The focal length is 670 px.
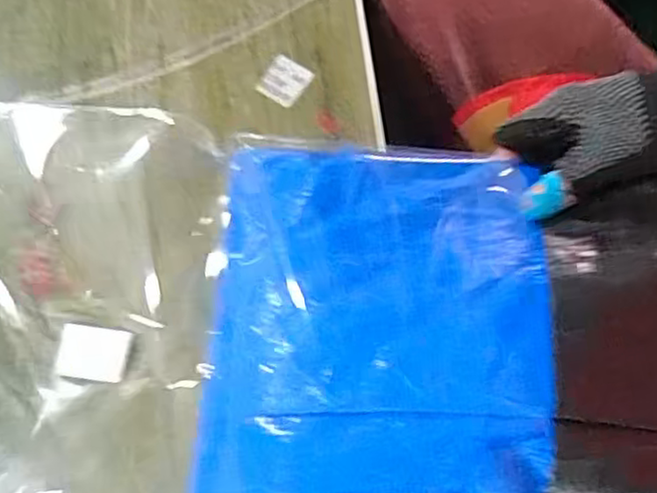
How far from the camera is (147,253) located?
41.9 cm

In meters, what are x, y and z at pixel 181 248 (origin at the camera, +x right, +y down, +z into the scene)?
(-0.082, 0.004, 0.409)

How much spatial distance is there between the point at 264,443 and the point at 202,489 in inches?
1.48

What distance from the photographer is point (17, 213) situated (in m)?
0.45

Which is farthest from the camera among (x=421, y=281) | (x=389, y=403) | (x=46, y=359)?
(x=46, y=359)

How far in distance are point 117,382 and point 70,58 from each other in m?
0.22

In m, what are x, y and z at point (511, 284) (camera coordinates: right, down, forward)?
(0.091, 0.019, 0.325)

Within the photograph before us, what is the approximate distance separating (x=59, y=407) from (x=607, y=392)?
11.99 inches

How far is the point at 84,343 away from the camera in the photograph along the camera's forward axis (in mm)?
417

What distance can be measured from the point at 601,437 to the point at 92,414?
0.924ft

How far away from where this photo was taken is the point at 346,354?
31.1 centimetres

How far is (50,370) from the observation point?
0.42 m

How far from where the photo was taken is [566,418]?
0.28 meters

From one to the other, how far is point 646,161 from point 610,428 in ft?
0.50

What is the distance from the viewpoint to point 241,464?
12.04 inches

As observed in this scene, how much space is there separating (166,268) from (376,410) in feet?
0.57

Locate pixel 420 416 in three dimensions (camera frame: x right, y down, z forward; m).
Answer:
(0.041, 0.075, 0.288)

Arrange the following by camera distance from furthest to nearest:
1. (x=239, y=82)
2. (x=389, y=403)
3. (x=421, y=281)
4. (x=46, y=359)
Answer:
(x=239, y=82), (x=46, y=359), (x=421, y=281), (x=389, y=403)

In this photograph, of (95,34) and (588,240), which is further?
(95,34)

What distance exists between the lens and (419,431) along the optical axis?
0.29 meters

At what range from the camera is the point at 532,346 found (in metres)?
0.30

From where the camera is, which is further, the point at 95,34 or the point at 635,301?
the point at 95,34
